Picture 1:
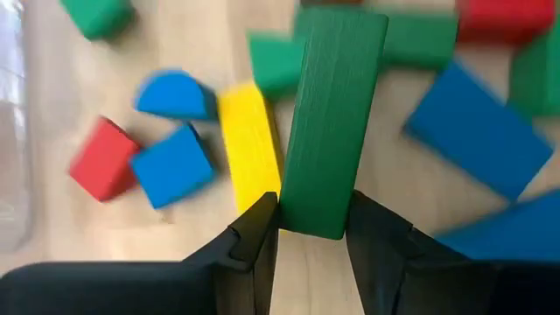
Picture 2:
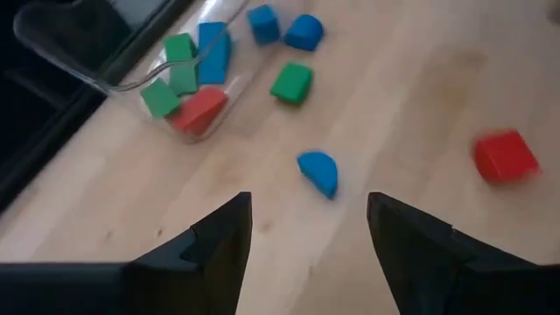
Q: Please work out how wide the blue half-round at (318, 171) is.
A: 2.6 cm.
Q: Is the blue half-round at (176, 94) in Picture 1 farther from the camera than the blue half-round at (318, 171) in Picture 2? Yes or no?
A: No.
